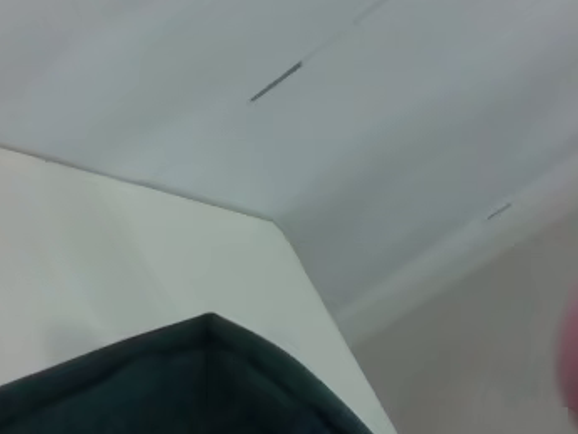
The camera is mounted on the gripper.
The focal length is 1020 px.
Tell me the distance from the viewpoint to the surface at (x=98, y=262). Report lengths in m.
=> Approx. 0.606 m
Tell me: the surface at (x=260, y=141) or the surface at (x=381, y=146), which is nearer the camera?
=> The surface at (x=260, y=141)
For the log: distance between the surface at (x=411, y=258) and the surface at (x=118, y=260), in m?
=> Approx. 0.682 m
Camera distance of the surface at (x=411, y=258), in m?
=> Approx. 1.260 m
Which of the surface at (x=474, y=25) and the surface at (x=118, y=260) is the camera farther from?
=> The surface at (x=474, y=25)
Compute the depth of the surface at (x=342, y=104) in camera coordinates. Report lengths in m.
=> Approx. 0.767 m
Quick check: how far is the surface at (x=342, y=104) from the surface at (x=381, y=146), in m?
=> Approx. 0.124 m
